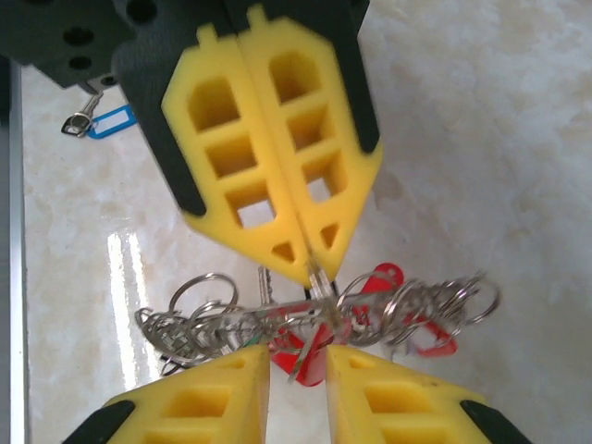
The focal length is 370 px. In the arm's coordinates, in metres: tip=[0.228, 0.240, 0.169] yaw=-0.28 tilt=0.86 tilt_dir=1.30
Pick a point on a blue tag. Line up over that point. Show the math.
Blue tag: pixel (117, 119)
Where the gripper would land: (300, 376)
Offset right in the image ≈ -0.156 m
Offset up in the image ≈ 0.205 m
Image right, in the arm's axes = (cos(yaw), sin(yaw)) = (cos(-0.28), sin(-0.28)) = (0.961, -0.276)
Image up, in the arm's axes = (-sin(yaw), cos(yaw)) = (0.276, 0.961)
Move = offset right × image right + offset up × image up = -0.156 × (0.961, -0.276) + 0.205 × (0.276, 0.961) = (-0.093, 0.240) m
New position = tip + move = (0.228, 0.240) + (-0.093, 0.240) = (0.135, 0.480) m
Length of the move = √((-0.093)² + 0.240²) = 0.257 m
Already lined up (within 0.02 m)? 0.257 ≥ 0.02, so no
